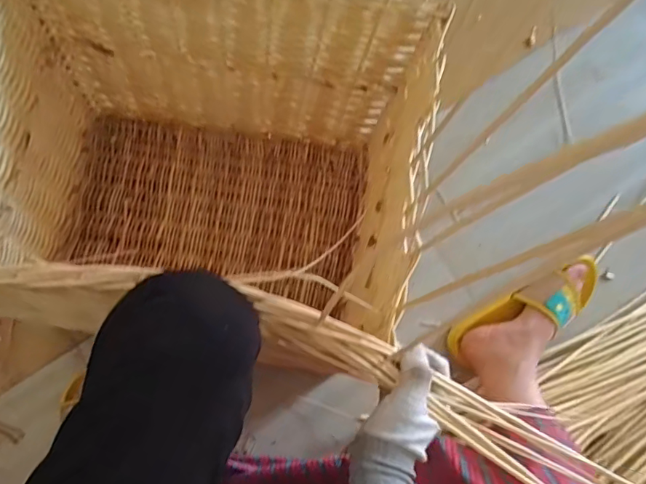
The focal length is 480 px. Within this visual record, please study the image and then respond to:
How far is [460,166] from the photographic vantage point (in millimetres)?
955

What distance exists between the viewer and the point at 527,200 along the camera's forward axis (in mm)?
867

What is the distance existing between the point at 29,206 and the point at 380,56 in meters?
0.52

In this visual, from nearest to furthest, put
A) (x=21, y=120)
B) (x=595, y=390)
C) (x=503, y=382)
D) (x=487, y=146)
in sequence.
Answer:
(x=21, y=120) < (x=503, y=382) < (x=595, y=390) < (x=487, y=146)

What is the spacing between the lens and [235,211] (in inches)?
32.30

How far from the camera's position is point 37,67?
63.6 cm

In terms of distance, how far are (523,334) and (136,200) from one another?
654 mm

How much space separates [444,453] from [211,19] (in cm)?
63.1

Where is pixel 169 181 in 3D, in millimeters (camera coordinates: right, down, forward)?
(-271, -103, 822)

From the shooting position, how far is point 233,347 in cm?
38.3

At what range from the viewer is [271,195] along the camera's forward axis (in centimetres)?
83.1

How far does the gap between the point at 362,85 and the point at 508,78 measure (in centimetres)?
38.3

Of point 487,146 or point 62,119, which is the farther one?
point 487,146

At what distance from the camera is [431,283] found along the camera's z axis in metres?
0.86

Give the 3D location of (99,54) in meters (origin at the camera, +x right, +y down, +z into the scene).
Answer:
(-0.326, -0.269, 0.690)

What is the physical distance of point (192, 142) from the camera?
2.769 feet

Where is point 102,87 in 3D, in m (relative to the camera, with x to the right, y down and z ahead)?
(-0.357, -0.245, 0.759)

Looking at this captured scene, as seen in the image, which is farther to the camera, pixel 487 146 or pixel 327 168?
pixel 487 146

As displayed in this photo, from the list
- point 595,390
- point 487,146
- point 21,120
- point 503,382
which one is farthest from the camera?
point 487,146

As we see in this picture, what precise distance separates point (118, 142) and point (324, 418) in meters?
0.59

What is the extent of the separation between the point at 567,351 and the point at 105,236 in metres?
0.78

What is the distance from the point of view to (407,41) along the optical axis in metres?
0.63
